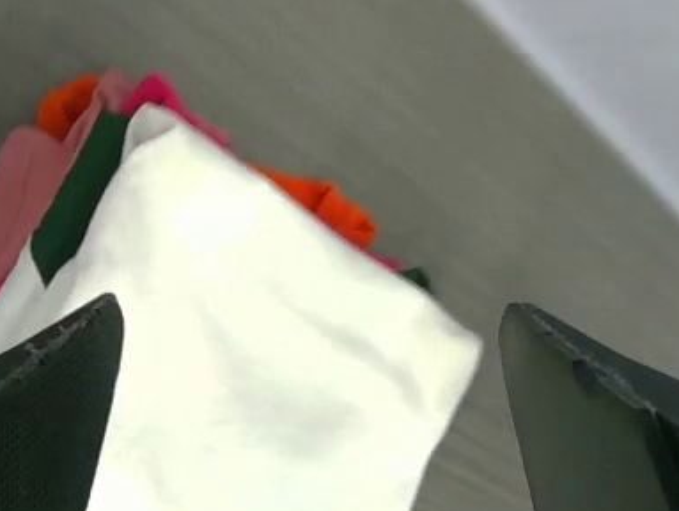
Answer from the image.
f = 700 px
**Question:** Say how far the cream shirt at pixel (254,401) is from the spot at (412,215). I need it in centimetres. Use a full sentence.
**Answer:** Going straight from the cream shirt at pixel (254,401) to the spot at (412,215) covers 21.8 centimetres.

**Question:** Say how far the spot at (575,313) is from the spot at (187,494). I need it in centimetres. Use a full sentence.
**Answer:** Going straight from the spot at (575,313) to the spot at (187,494) covers 40.7 centimetres.

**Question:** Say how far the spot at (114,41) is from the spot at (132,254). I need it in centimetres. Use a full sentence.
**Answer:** Going straight from the spot at (114,41) to the spot at (132,254) covers 16.8 centimetres.

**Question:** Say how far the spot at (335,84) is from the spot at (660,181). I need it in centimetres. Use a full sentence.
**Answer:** Going straight from the spot at (335,84) to the spot at (660,181) covers 36.0 centimetres.

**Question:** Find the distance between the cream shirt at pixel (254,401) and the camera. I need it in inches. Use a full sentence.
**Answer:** Seen from the camera, the cream shirt at pixel (254,401) lies at a depth of 14.0 inches.

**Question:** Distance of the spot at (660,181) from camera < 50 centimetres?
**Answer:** No

